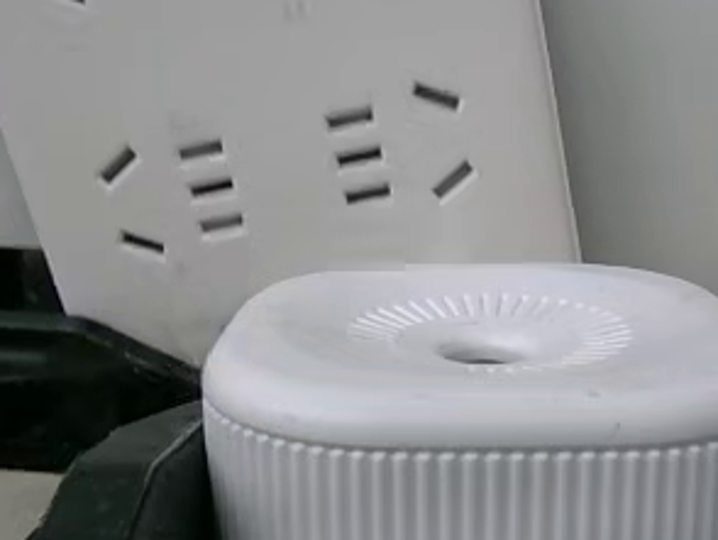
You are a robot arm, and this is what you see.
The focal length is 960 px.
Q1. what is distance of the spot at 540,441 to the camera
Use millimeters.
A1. 75 millimeters

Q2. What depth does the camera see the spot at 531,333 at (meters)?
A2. 0.101 meters

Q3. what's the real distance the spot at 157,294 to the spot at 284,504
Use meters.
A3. 0.078 meters

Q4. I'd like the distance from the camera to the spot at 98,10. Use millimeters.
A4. 136 millimeters

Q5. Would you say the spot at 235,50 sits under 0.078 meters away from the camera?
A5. No

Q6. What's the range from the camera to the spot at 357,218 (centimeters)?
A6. 14.4 centimeters

